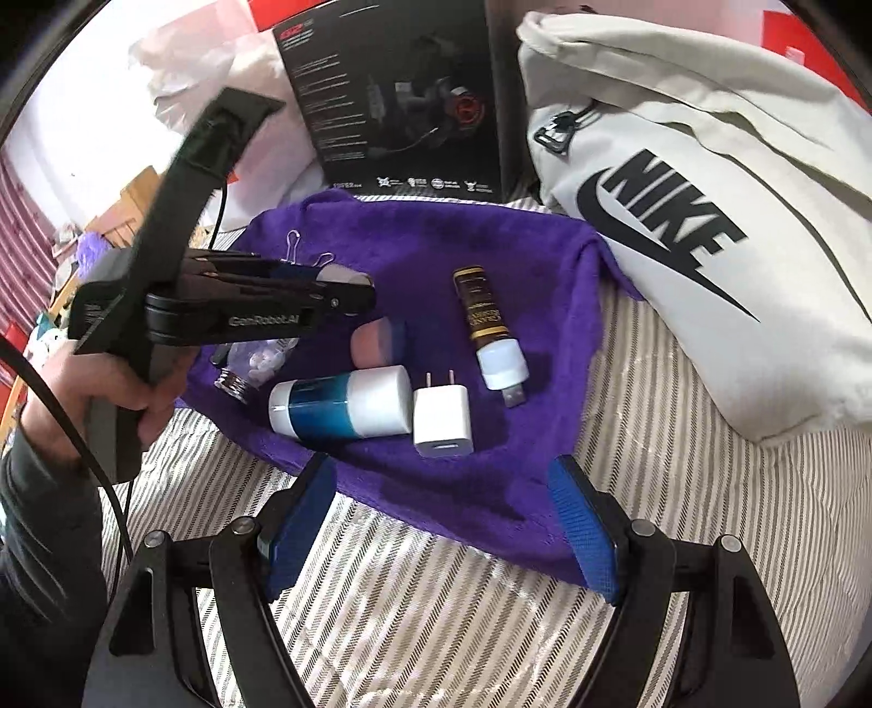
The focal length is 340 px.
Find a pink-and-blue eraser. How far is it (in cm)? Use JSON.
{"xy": [379, 343], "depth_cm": 19.3}
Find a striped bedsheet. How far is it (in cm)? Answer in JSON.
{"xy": [626, 380], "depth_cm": 18.3}
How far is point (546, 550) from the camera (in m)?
0.113
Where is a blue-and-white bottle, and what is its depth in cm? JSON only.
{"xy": [340, 403], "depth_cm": 15.9}
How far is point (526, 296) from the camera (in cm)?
21.9
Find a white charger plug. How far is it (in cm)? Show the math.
Position in the image: (441, 422)
Opposite edges: (439, 386), (444, 456)
Size in pixels = sqrt((444 - 439)^2 + (456 - 386)^2) = 70 px
Real size ≈ 3.5 cm
Depth = focal length * real size / size in pixels = 340 * 3.5 / 70 = 17.0 cm
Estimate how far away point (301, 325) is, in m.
0.139
